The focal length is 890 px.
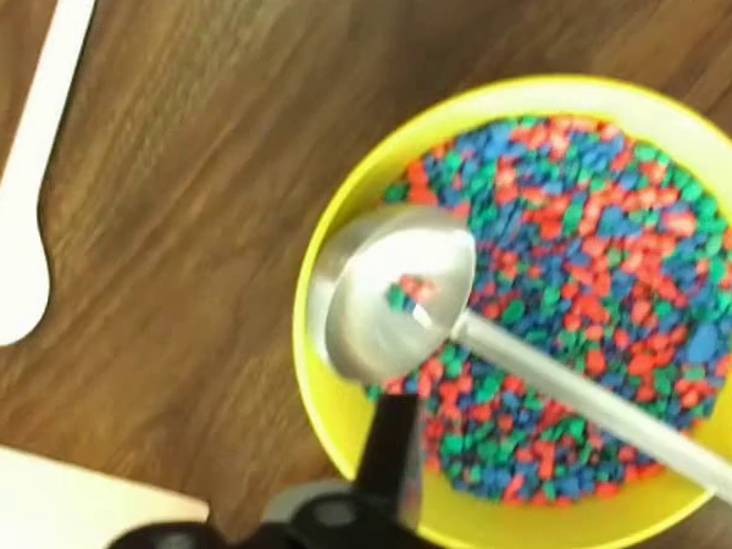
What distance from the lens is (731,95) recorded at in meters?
0.340

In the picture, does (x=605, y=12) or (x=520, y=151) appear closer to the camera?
(x=520, y=151)

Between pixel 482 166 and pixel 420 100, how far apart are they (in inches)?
1.89

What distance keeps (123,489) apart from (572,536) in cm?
18.4

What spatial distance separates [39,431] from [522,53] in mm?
244

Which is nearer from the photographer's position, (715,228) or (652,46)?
(715,228)

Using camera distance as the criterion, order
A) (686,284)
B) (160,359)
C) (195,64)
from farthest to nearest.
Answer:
(160,359), (195,64), (686,284)

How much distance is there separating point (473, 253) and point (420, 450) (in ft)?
0.550

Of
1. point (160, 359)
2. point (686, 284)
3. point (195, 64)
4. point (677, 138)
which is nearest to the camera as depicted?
point (677, 138)

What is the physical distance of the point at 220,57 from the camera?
34.5cm

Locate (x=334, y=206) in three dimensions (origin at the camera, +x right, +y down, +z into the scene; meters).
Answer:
(-0.009, -0.021, 0.288)

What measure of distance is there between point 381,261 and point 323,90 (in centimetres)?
8.6

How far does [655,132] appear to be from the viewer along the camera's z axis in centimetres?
29.4

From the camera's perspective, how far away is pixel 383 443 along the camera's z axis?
135 millimetres

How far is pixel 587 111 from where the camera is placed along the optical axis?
0.295m

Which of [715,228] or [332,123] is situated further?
[332,123]

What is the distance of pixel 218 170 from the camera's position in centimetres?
35.5

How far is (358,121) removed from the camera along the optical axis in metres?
0.348

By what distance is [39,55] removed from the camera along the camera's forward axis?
1.142 ft

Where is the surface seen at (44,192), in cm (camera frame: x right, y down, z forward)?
(-11.8, -3.0, 35.8)

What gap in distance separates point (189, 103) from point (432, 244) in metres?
0.114

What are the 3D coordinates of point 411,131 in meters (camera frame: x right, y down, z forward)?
(0.015, -0.045, 0.284)

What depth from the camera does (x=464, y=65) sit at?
341mm
